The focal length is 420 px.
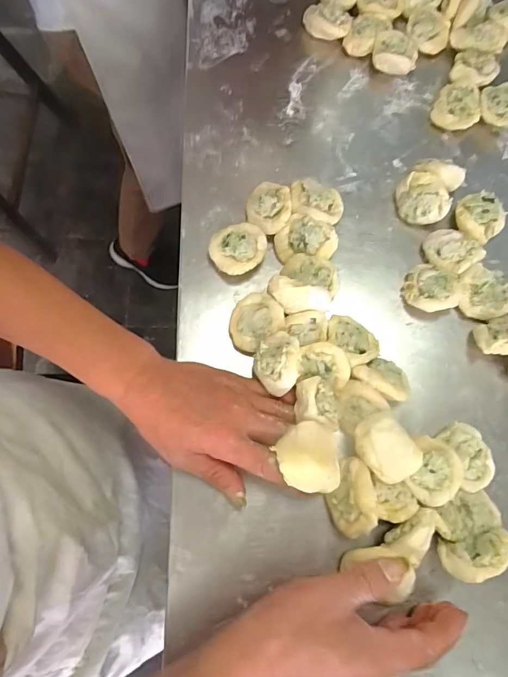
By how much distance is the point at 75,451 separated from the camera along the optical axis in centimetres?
45.1

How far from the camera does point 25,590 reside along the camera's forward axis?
1.058 ft

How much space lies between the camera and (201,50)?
517 mm

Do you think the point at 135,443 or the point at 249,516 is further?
the point at 135,443

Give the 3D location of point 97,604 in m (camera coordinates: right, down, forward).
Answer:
(-0.166, 0.283, 0.448)

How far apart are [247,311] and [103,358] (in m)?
0.136

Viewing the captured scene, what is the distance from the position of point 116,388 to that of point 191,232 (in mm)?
183

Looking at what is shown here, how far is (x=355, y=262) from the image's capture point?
1.440 feet

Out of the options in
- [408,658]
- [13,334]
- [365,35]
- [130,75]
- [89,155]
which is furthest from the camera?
[89,155]

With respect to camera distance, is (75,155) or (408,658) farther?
(75,155)

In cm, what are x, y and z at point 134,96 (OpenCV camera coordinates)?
(-22.7, -46.1, 80.2)

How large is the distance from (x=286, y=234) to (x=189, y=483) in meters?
0.255

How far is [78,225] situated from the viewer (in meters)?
1.450

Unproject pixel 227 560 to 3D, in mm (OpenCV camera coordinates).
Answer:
(-22, 189, 357)

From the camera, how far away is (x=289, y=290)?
0.384 meters

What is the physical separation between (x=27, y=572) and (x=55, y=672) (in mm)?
168

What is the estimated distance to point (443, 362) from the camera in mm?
413

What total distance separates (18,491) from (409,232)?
17.51 inches

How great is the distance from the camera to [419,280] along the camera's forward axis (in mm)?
408

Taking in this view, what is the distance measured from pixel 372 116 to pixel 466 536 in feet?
1.455

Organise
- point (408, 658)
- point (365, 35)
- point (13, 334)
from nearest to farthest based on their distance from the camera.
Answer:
point (408, 658) → point (13, 334) → point (365, 35)

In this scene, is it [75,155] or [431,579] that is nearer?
[431,579]

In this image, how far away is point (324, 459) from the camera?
328 mm
